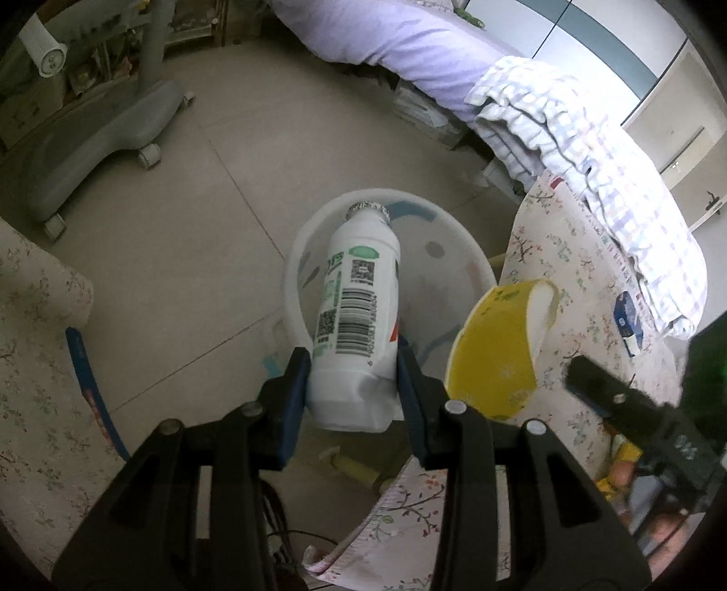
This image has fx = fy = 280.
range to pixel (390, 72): 83 centimeters
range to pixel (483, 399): 15 centimeters
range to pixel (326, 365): 10 centimeters
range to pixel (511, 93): 36 centimeters
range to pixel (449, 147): 85 centimeters
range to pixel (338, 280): 12 centimeters
